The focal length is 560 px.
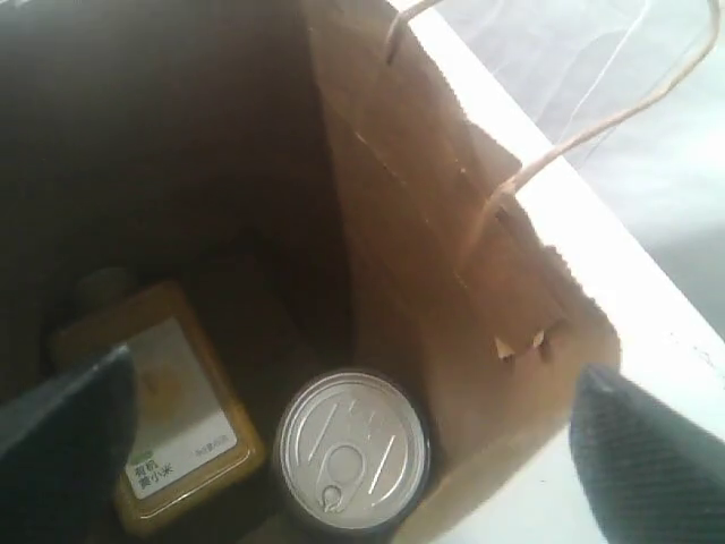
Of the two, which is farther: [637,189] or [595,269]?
[637,189]

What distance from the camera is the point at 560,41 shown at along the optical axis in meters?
0.623

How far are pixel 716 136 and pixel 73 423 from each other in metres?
0.577

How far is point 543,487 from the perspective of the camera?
394mm

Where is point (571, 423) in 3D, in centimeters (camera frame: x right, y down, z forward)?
(3.8, 3.2, 10.2)

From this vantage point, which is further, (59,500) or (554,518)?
(554,518)

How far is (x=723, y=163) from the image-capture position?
1.688ft

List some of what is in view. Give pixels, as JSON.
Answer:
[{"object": "can", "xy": [352, 452]}]

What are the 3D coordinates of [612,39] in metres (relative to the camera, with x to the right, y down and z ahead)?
(0.252, -0.210, 0.566)

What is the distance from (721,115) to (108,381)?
22.15 inches

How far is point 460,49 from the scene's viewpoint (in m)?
0.597

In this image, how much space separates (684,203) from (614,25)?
18.9 cm

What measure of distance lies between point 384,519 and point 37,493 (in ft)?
0.654

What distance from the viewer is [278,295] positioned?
0.412 meters

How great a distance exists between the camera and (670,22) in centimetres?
50.9

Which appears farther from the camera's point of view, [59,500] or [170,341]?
[170,341]

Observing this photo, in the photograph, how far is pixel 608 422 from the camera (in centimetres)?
9.2

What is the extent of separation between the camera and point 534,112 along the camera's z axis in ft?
2.093
